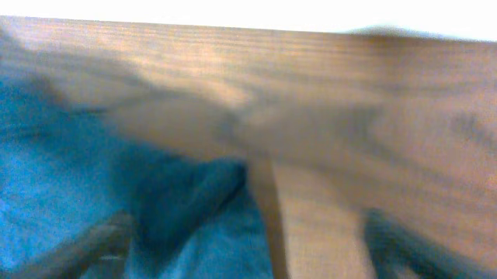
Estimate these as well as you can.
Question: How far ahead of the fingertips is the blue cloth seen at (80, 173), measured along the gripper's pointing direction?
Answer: Looks like 94 millimeters.

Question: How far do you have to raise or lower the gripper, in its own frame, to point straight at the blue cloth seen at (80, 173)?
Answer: It's 36 millimeters down in the gripper's frame.

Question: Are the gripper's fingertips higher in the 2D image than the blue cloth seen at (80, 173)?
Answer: No.

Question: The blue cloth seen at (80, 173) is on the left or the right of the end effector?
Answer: Looks like left.

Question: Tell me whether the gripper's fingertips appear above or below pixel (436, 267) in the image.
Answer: In the image, the gripper's fingertips are above pixel (436, 267).

